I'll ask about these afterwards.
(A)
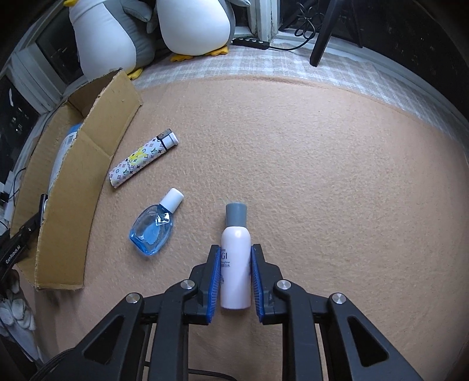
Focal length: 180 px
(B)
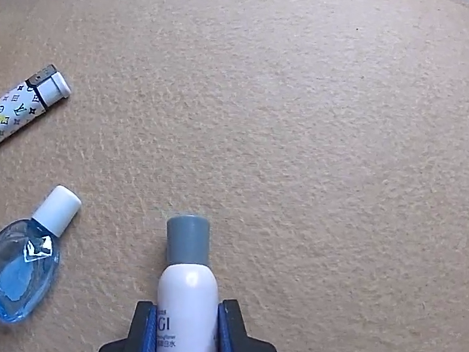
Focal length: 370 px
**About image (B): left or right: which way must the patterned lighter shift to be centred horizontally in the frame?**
Right

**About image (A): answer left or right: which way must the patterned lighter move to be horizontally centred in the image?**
Right

